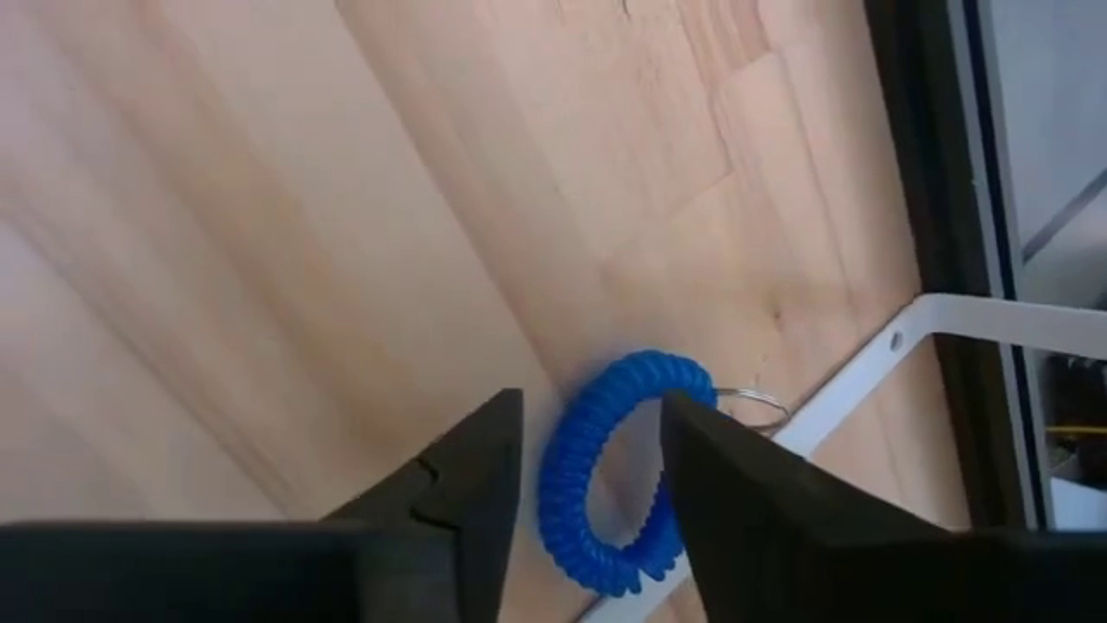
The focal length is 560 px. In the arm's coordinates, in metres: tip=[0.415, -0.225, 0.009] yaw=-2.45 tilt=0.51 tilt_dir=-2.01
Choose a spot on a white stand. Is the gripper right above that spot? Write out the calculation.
White stand: at (1062, 329)
Where the gripper would land: (561, 388)
Gap right in the picture ≈ 0.137 m
Gap up in the picture ≈ 0.009 m
Picture right, in the arm's axes = (cos(yaw), sin(yaw)) = (cos(-2.45), sin(-2.45)) = (-0.770, -0.638)
Picture up, in the arm's axes = (-sin(yaw), cos(yaw)) = (0.638, -0.770)
Move = gap right * picture right + gap up * picture up = 0.137 * (-0.770, -0.638) + 0.009 * (0.638, -0.770) = (-0.100, -0.094) m
Target = tip + move = (0.415, -0.225) + (-0.100, -0.094) = (0.315, -0.319) m
Distance to move = sqrt((-0.100)^2 + (-0.094)^2) = 0.137 m
Lined up (within 0.02 m)? 0.137 >= 0.02, so no
